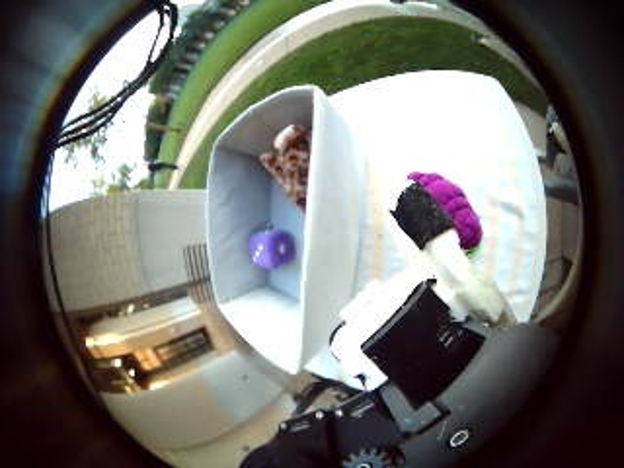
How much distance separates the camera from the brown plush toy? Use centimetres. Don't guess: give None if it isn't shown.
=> 16.9
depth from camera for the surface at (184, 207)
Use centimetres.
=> 103.0
